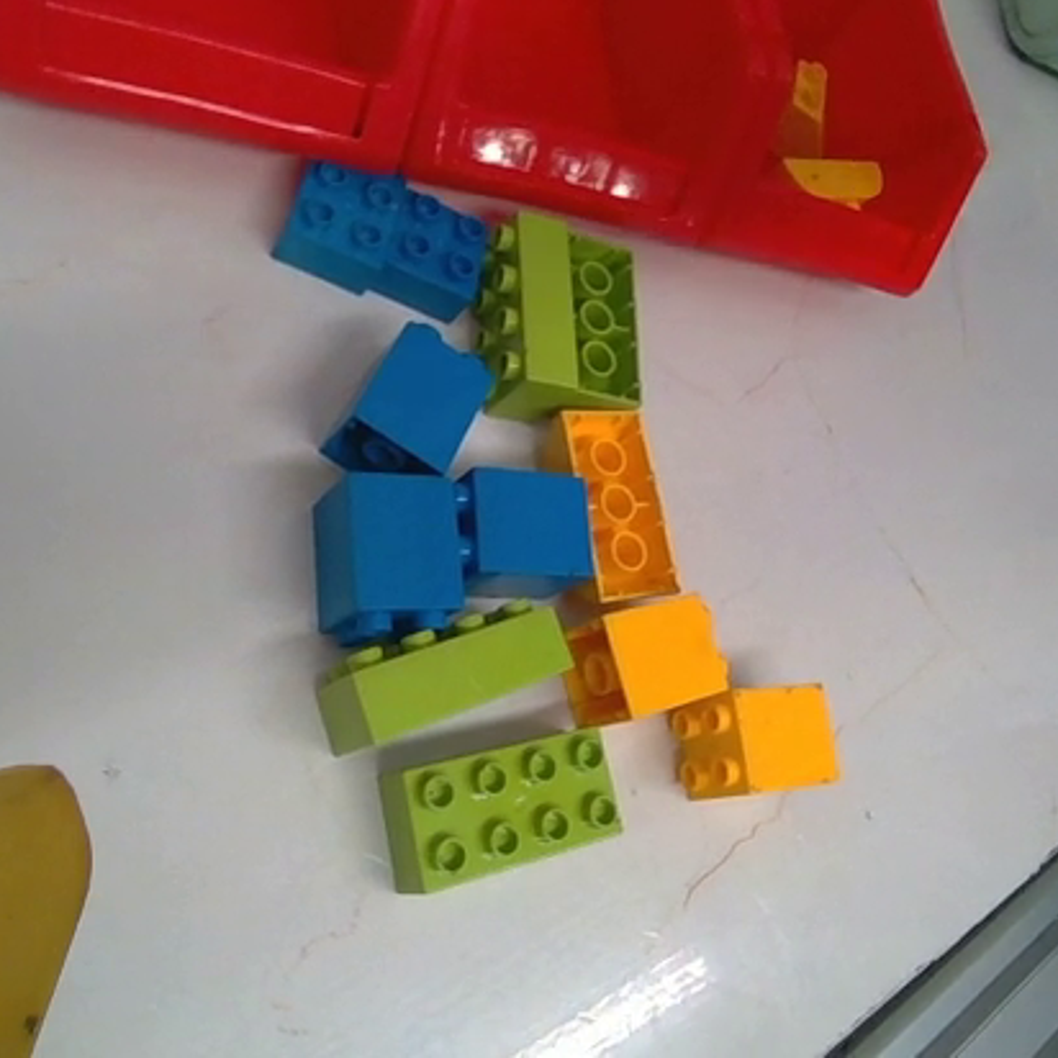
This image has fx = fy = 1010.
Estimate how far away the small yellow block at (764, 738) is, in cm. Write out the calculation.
Actual size ≈ 4.9 cm
Edges: (679, 749), (829, 731)
Apparent size = √((829 - 679)² + (749 - 731)²) = 151 px
Distance = focal length · actual size / apparent size = 1010 · 4.9 / 151 = 32.8 cm
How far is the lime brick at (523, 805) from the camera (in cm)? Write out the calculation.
Actual size ≈ 6.6 cm
Edges: (388, 837), (613, 785)
Apparent size = √((613 - 388)² + (837 - 785)²) = 231 px
Distance = focal length · actual size / apparent size = 1010 · 6.6 / 231 = 28.9 cm
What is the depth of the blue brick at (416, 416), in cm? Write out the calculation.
Actual size ≈ 3.1 cm
Edges: (367, 383), (459, 445)
Apparent size = √((459 - 367)² + (445 - 383)²) = 111 px
Distance = focal length · actual size / apparent size = 1010 · 3.1 / 111 = 28.2 cm
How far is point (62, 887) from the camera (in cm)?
9.1
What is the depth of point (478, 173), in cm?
33.4
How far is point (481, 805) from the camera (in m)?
0.27
